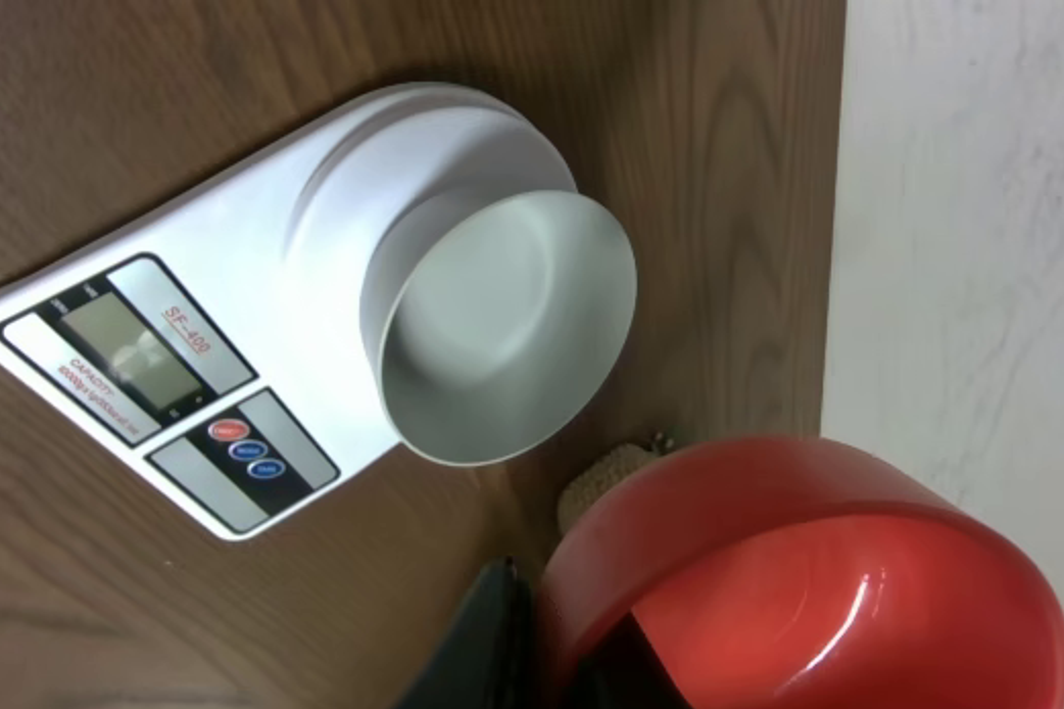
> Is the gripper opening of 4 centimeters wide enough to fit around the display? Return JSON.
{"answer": true}
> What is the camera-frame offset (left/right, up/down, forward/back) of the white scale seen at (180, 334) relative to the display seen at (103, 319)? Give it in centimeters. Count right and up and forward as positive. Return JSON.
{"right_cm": 1.8, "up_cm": -0.4, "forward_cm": 1.6}
